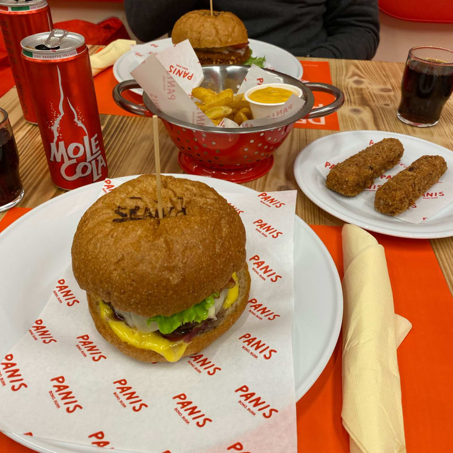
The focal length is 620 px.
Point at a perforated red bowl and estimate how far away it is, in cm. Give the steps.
Location: (229, 141)
Opposite edges: (120, 106), (341, 106)
Apparent span = 341 - 120 = 221 px
Real span ≈ 21.1 cm
Depth = focal length · real span / apparent span = 620 · 21.1 / 221 = 59.2 cm
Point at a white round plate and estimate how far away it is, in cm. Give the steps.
Location: (256, 46)
Opposite edges: (113, 65), (295, 58)
Apparent span = √((295 - 113)² + (65 - 58)²) = 182 px
Real span ≈ 24.5 cm
Depth = focal length · real span / apparent span = 620 · 24.5 / 182 = 83.5 cm
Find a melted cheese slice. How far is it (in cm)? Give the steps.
Location: (156, 337)
Opposite edges: (119, 338), (237, 297)
Apparent span = √((237 - 119)² + (338 - 297)²) = 125 px
Real span ≈ 9.2 cm
Depth = focal length · real span / apparent span = 620 · 9.2 / 125 = 45.6 cm
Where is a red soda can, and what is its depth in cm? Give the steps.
Location: (65, 106)
Opposite edges: (48, 31), (82, 184)
Apparent span = √((82 - 48)² + (184 - 31)²) = 157 px
Real span ≈ 13.7 cm
Depth = focal length · real span / apparent span = 620 · 13.7 / 157 = 54.1 cm
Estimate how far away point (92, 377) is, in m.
0.446
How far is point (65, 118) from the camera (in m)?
0.543
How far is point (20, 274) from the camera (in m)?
0.502
